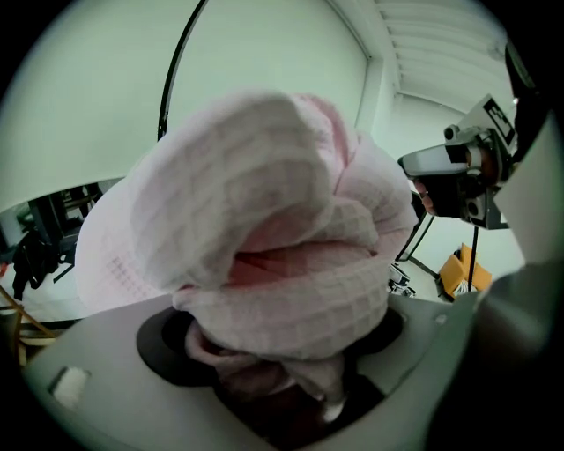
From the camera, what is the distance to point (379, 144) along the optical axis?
4.558 ft

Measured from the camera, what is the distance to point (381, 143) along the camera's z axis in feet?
4.596

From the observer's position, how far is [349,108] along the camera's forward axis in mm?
1070
